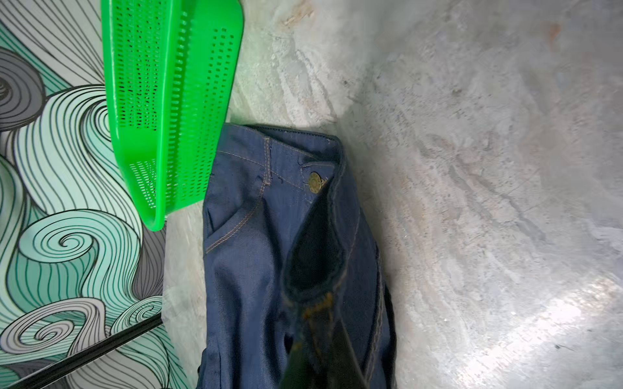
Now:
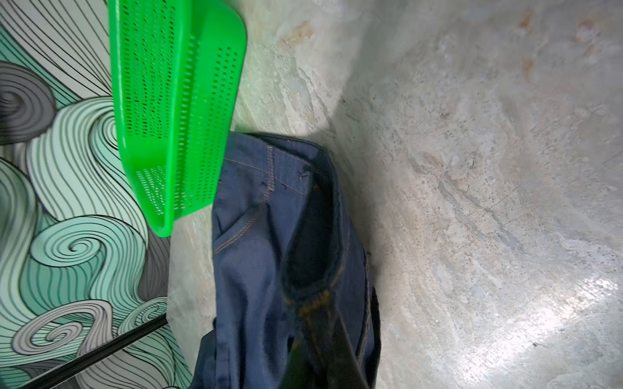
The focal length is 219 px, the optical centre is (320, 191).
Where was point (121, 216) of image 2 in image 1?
[114, 211]
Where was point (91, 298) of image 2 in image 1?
[83, 295]
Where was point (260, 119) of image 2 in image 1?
[256, 106]
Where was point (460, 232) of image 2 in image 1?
[473, 221]
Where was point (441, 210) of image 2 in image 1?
[451, 197]
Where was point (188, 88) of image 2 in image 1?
[180, 70]
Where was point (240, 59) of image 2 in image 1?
[237, 43]
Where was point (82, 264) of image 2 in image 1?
[73, 260]
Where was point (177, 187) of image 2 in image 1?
[169, 177]
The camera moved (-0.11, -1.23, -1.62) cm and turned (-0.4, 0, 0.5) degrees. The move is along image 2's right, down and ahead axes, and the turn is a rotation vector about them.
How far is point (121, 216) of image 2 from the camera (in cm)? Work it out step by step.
Match in image 1: (114, 211)
Lens distortion: small
Without the rotation = (114, 211) rotated by (0.4, 0, -0.5) degrees = (114, 211)
Shift in x = 114 − 121 = -7 px, too small to triangulate
Estimated depth ≈ 54.4 cm
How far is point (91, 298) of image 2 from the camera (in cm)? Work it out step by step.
Match in image 1: (83, 295)
Lens distortion: small, but non-square pixels can throw off triangulation
Estimated depth ≈ 60.6 cm
